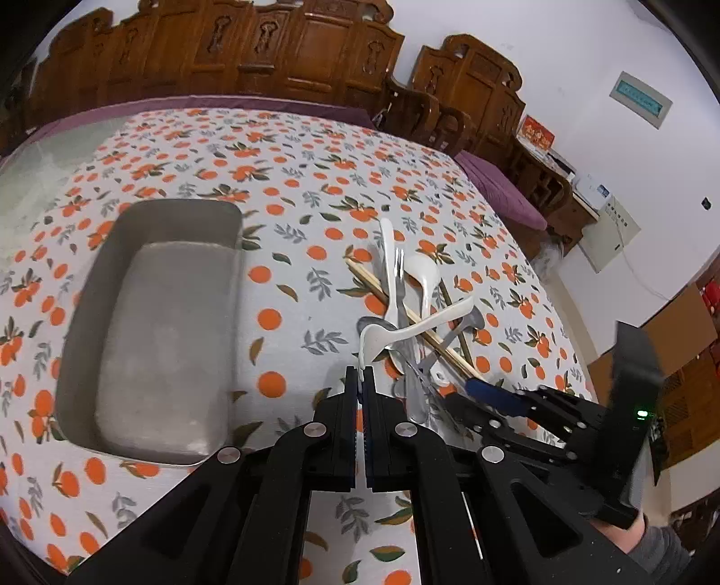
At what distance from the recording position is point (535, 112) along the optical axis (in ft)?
3.61

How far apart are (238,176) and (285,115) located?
31.9 centimetres

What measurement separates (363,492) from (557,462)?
0.14 metres

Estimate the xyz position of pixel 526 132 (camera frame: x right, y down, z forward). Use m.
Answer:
(1.002, -1.043, 1.193)

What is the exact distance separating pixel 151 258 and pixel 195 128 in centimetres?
36.0

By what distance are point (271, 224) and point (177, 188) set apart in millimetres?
146

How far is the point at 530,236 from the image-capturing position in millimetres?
1039

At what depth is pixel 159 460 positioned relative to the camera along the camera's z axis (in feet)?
0.42

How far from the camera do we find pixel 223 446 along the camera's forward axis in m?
0.15

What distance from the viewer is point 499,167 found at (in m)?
1.32

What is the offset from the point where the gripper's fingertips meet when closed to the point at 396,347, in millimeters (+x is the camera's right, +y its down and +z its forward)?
(33, 2, 110)

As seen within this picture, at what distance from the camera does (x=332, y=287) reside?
26.6 centimetres

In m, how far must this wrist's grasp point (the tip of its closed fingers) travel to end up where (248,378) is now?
0.10

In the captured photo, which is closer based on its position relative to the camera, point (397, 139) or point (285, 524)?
point (285, 524)

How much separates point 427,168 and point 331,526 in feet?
2.07

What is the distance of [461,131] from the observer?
2.277 feet

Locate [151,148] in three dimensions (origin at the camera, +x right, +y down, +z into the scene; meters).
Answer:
(-0.349, -0.264, 0.308)

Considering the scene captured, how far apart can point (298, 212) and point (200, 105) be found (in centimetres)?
90.4

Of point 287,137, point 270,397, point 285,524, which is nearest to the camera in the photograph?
point 285,524

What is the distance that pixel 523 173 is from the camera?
3.828ft

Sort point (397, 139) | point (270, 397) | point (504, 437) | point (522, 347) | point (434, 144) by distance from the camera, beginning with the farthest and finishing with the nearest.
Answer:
point (434, 144), point (397, 139), point (522, 347), point (270, 397), point (504, 437)

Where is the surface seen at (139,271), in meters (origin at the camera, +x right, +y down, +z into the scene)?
(-0.206, -0.032, 0.197)

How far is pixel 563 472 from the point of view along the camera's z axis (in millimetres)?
107

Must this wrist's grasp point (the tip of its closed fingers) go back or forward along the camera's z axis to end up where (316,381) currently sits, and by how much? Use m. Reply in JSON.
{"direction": "forward", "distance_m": 0.078}

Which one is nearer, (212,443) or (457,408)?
(212,443)

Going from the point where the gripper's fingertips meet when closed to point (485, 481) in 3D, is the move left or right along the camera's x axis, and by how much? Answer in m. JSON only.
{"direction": "right", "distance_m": 0.033}

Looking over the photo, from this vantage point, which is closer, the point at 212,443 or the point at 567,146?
the point at 212,443
